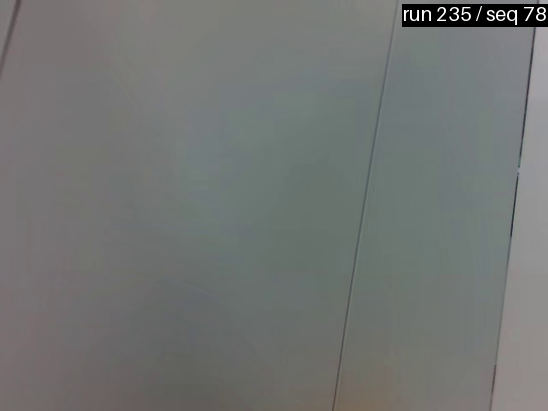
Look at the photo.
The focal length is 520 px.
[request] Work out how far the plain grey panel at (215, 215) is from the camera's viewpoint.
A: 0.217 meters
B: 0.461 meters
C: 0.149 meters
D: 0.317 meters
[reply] B
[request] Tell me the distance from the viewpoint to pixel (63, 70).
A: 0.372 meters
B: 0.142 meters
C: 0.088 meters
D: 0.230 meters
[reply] A
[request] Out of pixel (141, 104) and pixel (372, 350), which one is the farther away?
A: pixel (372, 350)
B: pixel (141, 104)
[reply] A
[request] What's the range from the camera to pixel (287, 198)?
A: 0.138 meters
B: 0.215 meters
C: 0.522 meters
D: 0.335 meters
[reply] C
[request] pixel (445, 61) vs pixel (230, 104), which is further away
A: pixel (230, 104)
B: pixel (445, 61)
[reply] B
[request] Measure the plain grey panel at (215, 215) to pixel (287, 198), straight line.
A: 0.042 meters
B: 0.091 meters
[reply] B
